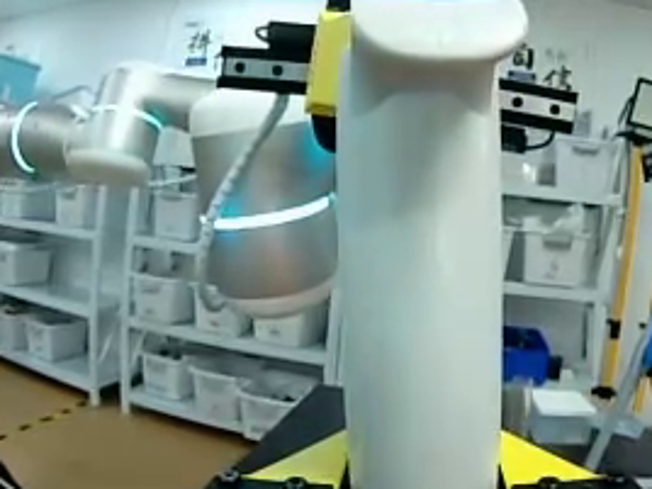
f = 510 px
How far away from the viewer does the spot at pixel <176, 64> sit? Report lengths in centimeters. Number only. 312.7
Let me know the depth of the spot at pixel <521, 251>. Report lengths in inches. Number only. 81.0
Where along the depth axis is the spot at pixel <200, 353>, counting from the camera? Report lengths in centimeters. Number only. 281.0
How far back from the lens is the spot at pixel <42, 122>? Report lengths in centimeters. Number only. 76.8
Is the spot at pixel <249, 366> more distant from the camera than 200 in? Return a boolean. False
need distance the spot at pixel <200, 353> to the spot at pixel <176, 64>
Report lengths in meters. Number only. 1.813
